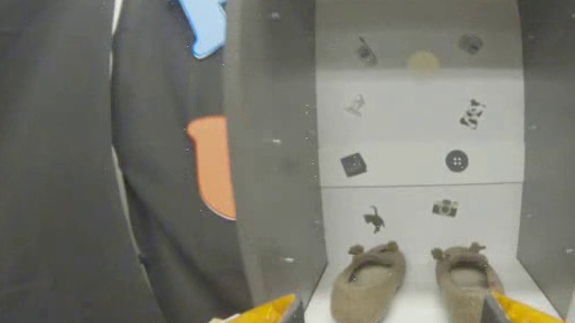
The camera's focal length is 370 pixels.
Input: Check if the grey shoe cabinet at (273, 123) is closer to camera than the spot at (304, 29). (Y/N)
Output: Y
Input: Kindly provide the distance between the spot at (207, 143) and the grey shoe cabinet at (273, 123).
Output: 53.5 cm
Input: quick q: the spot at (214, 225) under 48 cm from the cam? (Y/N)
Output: N
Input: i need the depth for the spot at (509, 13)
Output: 49.3 cm
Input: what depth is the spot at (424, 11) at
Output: 54.2 cm
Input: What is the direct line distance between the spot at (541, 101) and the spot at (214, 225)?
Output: 81.9 cm
